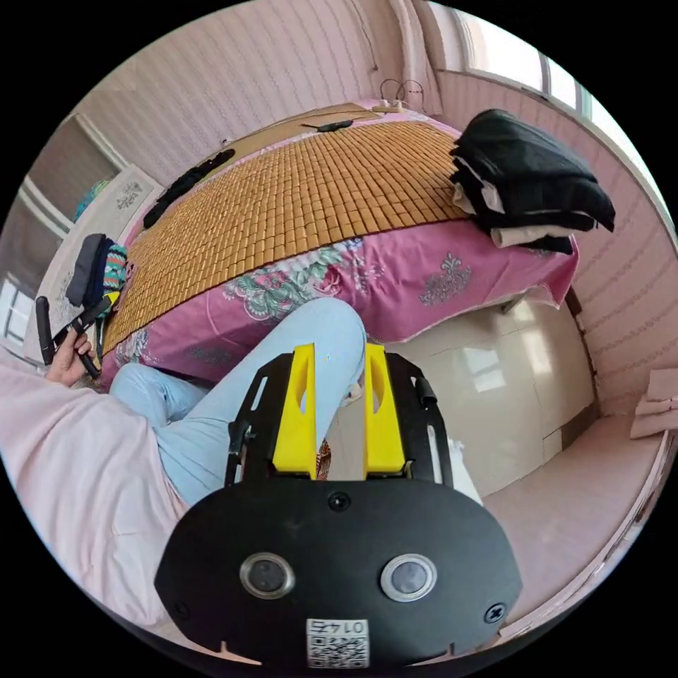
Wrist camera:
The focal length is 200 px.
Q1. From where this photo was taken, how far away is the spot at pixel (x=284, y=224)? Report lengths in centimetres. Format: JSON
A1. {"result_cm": 41.6}

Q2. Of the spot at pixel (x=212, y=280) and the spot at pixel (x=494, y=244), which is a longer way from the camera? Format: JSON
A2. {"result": "spot at pixel (x=212, y=280)"}

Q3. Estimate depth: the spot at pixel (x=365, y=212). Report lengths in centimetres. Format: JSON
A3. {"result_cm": 36.8}

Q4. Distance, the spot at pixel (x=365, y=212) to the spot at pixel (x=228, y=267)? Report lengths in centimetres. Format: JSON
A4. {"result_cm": 33.6}

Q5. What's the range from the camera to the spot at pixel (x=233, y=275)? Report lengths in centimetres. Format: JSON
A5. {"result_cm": 39.1}

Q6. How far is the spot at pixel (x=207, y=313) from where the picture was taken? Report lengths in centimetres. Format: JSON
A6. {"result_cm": 39.8}

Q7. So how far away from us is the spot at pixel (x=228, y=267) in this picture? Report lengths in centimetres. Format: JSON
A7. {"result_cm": 40.6}

